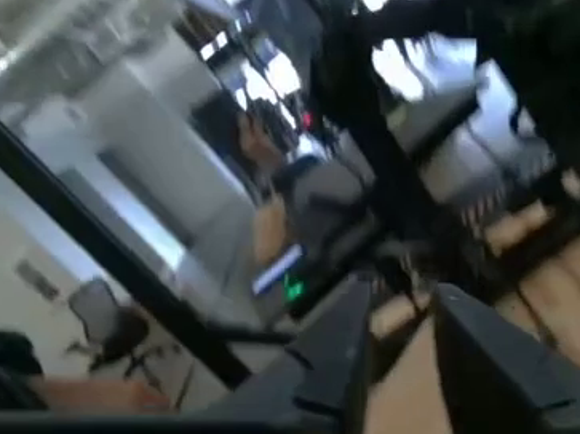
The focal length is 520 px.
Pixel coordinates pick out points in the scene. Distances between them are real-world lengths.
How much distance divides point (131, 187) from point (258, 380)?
5.443 metres

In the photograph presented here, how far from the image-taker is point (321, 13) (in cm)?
59.2

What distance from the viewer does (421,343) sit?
71.0 centimetres

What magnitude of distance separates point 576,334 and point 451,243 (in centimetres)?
20.5

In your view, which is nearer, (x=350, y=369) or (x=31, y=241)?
(x=350, y=369)

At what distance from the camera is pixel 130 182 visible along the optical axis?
17.294ft

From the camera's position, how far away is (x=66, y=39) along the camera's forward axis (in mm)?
4800

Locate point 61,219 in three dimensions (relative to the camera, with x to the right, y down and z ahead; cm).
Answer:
(-29.1, 0.3, 71.2)

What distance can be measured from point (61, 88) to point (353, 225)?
4.574 m

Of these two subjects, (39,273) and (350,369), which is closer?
(350,369)

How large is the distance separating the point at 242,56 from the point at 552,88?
495.6cm

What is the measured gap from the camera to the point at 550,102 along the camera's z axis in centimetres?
41.5

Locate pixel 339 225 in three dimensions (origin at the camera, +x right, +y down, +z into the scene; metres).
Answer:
(0.122, 0.021, 1.237)

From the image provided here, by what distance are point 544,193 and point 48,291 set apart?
15.902 feet

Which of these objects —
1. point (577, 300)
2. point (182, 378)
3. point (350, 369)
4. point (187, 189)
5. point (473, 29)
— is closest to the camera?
point (350, 369)

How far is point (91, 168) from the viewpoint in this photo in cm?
517.8

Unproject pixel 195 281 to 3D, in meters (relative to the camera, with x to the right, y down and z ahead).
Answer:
(-0.927, 0.654, 5.416)

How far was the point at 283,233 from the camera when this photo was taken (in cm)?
146.7

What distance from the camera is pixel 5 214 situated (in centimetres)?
462.8

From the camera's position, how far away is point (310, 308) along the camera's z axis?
114.7 centimetres

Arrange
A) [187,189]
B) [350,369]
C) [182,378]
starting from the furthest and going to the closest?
[187,189] → [182,378] → [350,369]

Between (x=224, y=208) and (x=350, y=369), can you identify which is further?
(x=224, y=208)

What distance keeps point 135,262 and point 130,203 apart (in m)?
4.761
